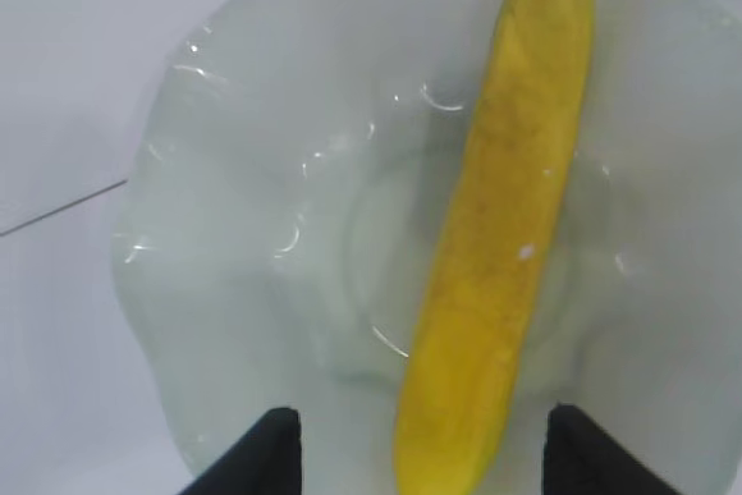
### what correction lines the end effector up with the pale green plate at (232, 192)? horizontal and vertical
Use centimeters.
It needs 7.0 cm left and 2.0 cm up.

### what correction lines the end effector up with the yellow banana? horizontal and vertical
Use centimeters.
It needs 2.3 cm right and 0.4 cm up.

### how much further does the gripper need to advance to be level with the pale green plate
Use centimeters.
Around 13.3 cm forward.

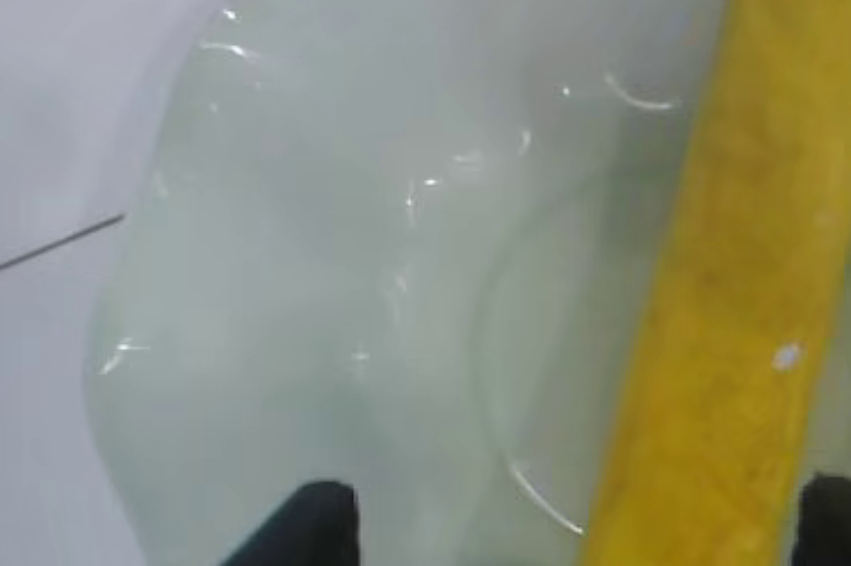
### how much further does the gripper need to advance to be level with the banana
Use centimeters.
Around 8.8 cm forward.

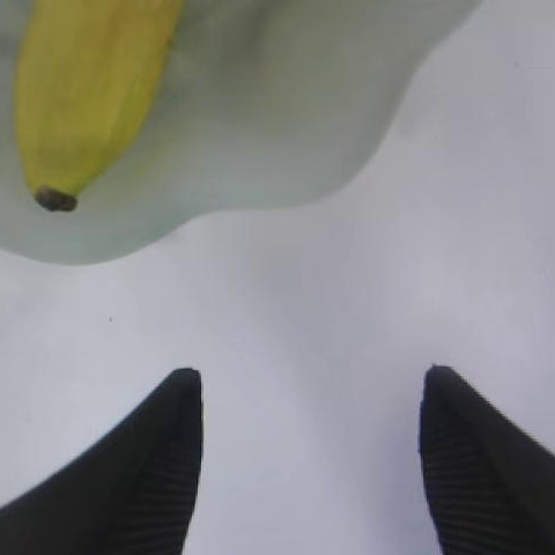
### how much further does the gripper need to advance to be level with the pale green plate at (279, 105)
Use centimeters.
Around 10.7 cm forward.

